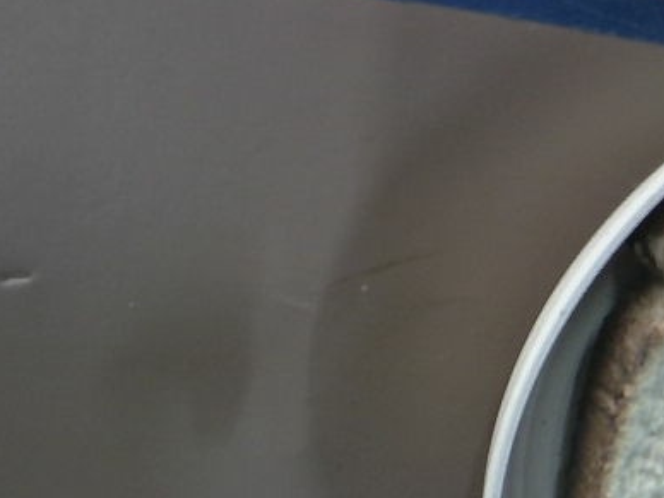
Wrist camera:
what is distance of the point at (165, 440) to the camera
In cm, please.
It's 17.4 cm away.
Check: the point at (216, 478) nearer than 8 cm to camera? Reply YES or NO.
NO
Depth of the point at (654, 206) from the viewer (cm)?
Estimated at 15.8 cm.
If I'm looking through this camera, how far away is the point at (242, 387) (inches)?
Looks like 6.9 in.
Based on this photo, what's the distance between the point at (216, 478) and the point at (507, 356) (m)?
~0.073 m
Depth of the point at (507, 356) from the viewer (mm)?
Around 186 mm.
